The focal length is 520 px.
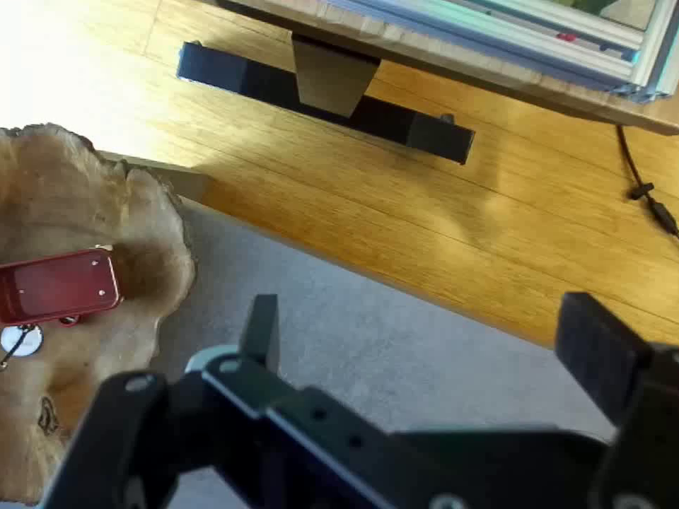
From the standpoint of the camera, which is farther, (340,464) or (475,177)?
(475,177)

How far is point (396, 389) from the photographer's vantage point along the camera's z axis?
47.7 cm

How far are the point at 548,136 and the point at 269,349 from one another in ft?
3.980

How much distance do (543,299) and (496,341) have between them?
833mm

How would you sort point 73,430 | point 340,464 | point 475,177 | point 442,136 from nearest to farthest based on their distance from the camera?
point 340,464 < point 73,430 < point 442,136 < point 475,177

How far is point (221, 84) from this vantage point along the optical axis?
1.086 m

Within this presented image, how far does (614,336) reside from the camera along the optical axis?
0.133m

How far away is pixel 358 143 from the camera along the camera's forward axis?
46.34 inches

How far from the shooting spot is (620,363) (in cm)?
13.0

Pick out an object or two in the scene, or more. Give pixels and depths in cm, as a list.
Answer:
- wavy-edged brown wooden slab [103,346]: 39.9 cm

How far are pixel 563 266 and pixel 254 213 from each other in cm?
72.6

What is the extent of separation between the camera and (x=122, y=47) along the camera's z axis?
1132 millimetres

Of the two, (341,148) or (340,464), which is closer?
(340,464)

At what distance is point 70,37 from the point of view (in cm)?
112.8

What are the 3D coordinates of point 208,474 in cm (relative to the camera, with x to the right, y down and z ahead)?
(-12.6, 21.0, 49.0)

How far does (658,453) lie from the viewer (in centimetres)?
8.4

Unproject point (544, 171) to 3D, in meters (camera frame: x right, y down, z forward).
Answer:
(0.467, -0.190, 1.207)

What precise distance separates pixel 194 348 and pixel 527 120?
0.995m
